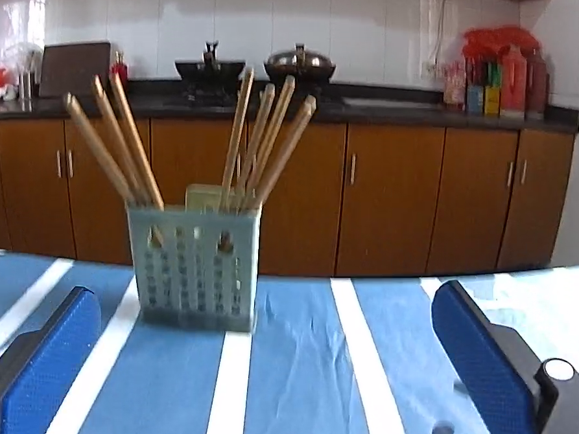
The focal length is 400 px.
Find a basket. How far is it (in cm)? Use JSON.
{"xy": [194, 256], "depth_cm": 37.9}
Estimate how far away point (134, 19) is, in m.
1.911
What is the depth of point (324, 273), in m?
1.627
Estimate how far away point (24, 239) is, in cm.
158.8
